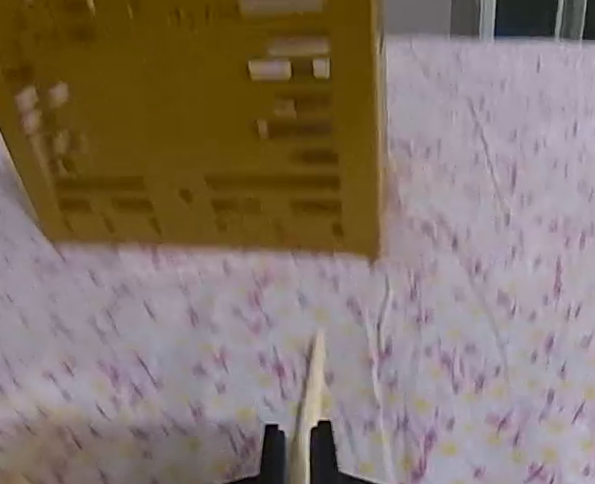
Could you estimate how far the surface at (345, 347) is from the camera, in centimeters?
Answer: 17.5 centimeters.
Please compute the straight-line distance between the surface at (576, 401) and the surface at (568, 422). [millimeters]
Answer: 9 millimeters.
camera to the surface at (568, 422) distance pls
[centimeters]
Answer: 14.3 centimeters.
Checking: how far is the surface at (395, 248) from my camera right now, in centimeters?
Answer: 20.7 centimeters.
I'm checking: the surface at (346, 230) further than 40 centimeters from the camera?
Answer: No.
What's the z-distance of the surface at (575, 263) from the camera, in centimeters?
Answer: 19.1 centimeters.
